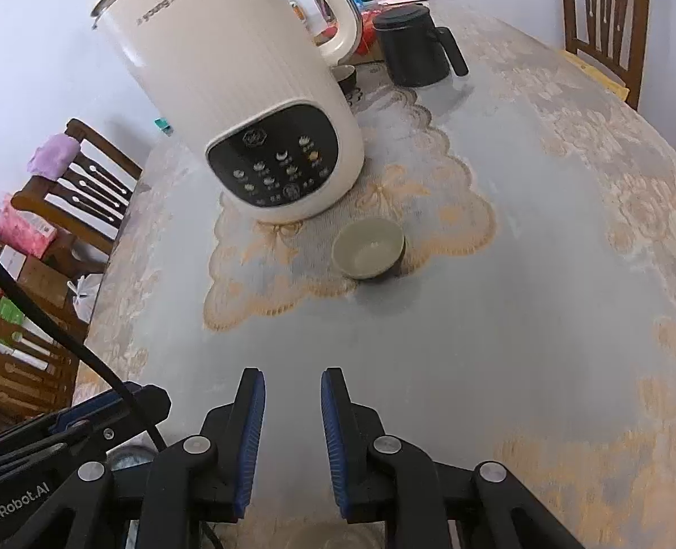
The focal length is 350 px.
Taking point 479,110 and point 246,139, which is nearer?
point 246,139

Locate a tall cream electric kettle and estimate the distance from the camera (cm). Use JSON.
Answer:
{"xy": [238, 79], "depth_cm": 22.7}

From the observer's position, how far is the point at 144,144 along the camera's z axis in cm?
116.4

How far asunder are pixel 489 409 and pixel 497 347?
4.3 cm

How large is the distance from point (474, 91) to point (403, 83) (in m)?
0.104

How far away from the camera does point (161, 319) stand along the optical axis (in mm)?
367

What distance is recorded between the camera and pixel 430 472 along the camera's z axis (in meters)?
0.068

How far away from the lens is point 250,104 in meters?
0.241

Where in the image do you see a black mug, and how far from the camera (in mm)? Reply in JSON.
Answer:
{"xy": [413, 47], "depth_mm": 382}

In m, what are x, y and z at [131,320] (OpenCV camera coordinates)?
(-0.266, 0.058, 0.392)

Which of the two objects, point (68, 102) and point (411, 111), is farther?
point (68, 102)

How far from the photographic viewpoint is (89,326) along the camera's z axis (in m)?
0.430

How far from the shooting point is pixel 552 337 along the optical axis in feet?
0.682

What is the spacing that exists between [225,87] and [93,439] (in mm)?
246

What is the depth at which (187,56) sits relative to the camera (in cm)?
20.6

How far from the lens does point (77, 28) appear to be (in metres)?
0.731

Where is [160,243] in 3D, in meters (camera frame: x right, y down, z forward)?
(-0.256, -0.048, 0.457)

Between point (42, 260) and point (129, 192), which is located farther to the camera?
point (42, 260)

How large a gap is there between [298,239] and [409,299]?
5.39 inches
